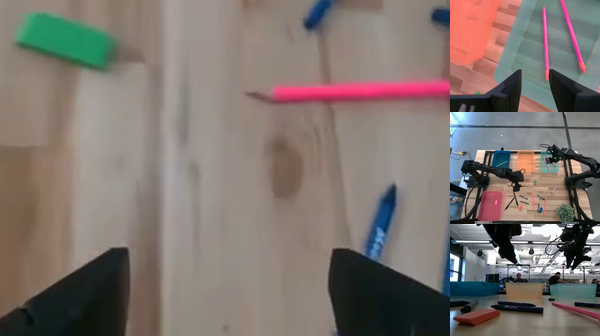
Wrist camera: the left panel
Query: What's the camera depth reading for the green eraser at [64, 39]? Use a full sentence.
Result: The distance between the camera and the green eraser at [64, 39] comes out to 9.8 inches.
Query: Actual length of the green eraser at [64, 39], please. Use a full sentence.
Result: The span of the green eraser at [64, 39] along its longest direction is 2.0 inches.
